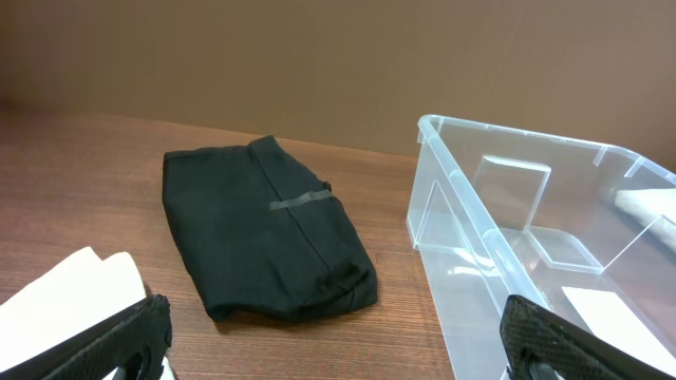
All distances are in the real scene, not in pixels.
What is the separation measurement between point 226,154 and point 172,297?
0.190 meters

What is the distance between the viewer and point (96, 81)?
559 mm

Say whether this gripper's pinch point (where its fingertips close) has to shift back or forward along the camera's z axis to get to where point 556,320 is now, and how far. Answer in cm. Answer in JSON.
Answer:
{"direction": "back", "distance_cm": 2.0}

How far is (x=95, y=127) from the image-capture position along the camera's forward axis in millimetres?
536

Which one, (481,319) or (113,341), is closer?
(113,341)

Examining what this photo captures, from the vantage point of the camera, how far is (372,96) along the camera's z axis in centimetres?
57.4

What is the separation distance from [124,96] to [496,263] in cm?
62.4

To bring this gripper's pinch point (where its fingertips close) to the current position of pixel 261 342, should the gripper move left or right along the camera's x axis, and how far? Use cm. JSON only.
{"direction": "left", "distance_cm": 6.1}

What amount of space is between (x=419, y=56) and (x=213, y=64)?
1.072 ft

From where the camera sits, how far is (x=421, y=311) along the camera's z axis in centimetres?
32.2

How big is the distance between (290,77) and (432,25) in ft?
0.761

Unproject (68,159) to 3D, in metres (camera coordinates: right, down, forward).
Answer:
(-0.357, -0.041, 0.446)

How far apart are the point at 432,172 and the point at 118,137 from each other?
1.536 ft

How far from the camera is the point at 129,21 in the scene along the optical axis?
511 mm

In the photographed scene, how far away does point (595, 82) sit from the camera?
560 millimetres

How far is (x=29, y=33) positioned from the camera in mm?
520

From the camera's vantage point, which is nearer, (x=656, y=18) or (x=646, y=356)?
(x=646, y=356)

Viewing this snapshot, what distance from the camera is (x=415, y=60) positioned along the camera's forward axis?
54.1cm

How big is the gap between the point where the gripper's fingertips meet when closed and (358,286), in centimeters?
21.6

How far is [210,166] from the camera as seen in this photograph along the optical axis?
40.2 cm

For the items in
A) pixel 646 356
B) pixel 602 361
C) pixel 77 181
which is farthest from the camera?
pixel 77 181

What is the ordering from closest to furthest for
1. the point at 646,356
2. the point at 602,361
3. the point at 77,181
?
the point at 602,361, the point at 646,356, the point at 77,181

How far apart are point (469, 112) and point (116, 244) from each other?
543 millimetres

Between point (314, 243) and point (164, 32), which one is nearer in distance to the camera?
point (314, 243)

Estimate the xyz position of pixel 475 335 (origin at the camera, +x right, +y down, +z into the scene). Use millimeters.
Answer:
(97, 103, 244)

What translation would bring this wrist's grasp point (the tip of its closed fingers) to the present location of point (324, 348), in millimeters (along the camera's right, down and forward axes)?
(-11, 93, 178)

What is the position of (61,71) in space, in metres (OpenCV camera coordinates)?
(-0.451, -0.194, 0.550)
